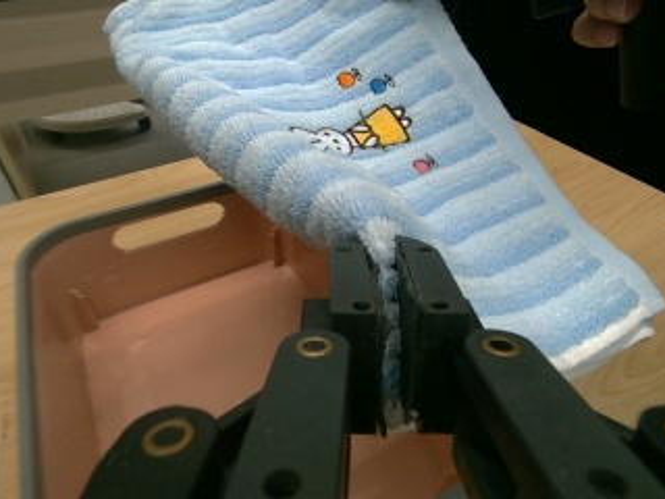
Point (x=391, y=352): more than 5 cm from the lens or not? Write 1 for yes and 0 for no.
1

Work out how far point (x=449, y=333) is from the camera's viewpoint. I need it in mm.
79 mm

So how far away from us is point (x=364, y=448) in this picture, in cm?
27.8 cm

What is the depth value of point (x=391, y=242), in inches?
4.4 in

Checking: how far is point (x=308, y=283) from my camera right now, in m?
0.377 m

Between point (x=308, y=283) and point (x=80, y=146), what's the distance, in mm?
1730 mm

